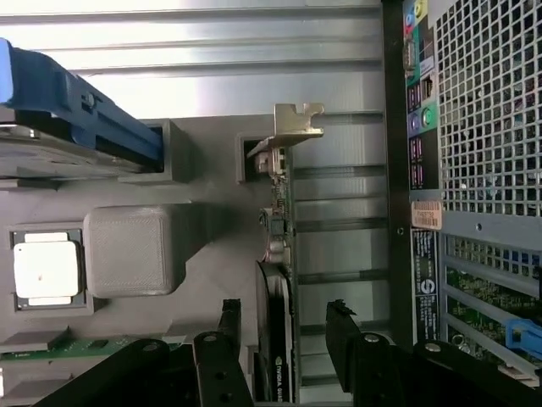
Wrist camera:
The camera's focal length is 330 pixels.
Comparing the grey holder at (211, 246) with the gpu at (275, 254), the object at greater depth is the grey holder.
The scene depth at the spot at (287, 336) is 17 cm.
The distance separating the gpu at (275, 254) and the grey holder at (211, 246) is roughly 8 cm.
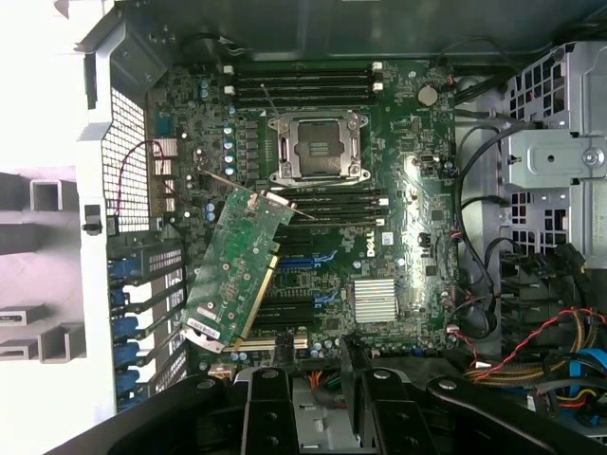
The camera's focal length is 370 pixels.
Comparing the spot at (144, 50) with the spot at (210, 185), the object at greater depth is the spot at (210, 185).
The scene depth at the motherboard at (408, 190) is 39 cm.
The distance separating the gpu at (232, 269) and the motherboard at (408, 190) is roughly 20 cm.
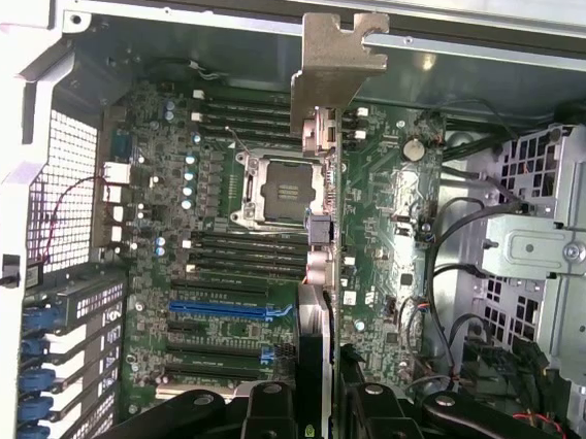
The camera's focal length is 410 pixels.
Comparing the silver bracket at (334, 60) with the computer case at (204, 43), the object at greater depth is the computer case.
The scene depth at the empty CPU socket at (278, 189) is 38 cm.
The distance separating the silver bracket at (334, 60) and the motherboard at (381, 220) is roughly 28 cm.
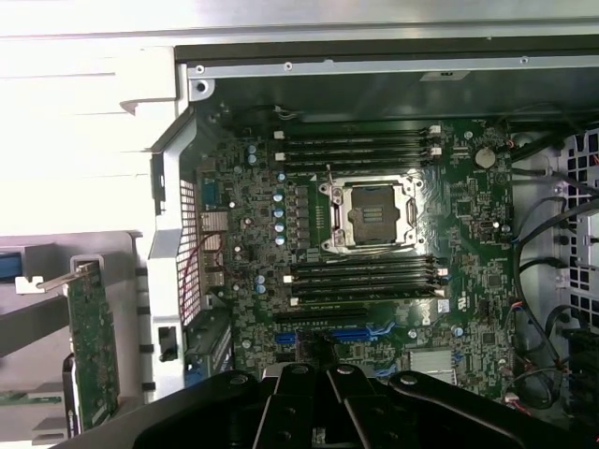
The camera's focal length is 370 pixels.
Comparing the gpu at (94, 346) with the spot at (134, 166), the object at greater depth is the spot at (134, 166).
The scene depth at the spot at (55, 391) is 35 cm.
The distance separating the motherboard at (374, 253) and the spot at (109, 342) is roughly 27 cm.
